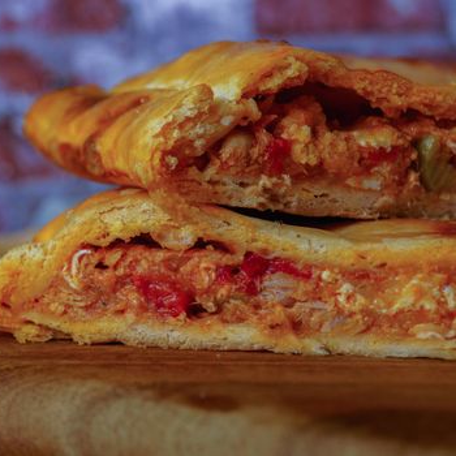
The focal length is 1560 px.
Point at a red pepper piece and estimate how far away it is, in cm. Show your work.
Location: (258, 271)
Edges: (216, 275), (308, 269)
Size in the image = sqrt((308 - 216)^2 + (275 - 269)^2) = 92 px
True size: about 2.4 cm
Distance from the camera = focal length * true size / size in the image = 1560 * 2.4 / 92 = 40.7 cm
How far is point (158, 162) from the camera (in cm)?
39.7
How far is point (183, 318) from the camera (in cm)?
40.9
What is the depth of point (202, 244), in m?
0.413
